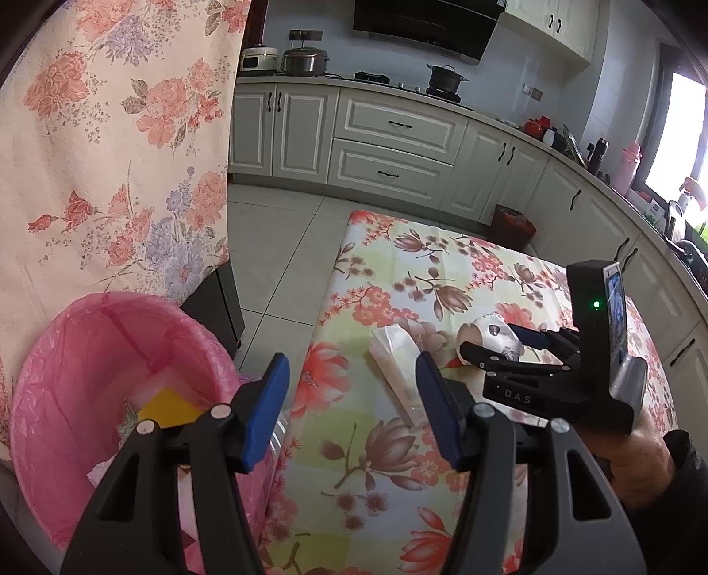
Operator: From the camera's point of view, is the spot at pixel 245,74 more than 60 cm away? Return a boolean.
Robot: true
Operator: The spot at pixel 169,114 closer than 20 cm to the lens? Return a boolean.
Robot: false
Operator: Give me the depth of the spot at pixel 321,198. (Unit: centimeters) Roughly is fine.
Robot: 173 cm
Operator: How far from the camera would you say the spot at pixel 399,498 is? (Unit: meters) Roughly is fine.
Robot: 0.17 m
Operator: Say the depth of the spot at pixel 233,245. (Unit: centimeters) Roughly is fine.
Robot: 129 cm
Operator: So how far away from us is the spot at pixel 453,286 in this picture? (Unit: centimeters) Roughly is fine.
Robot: 36 cm
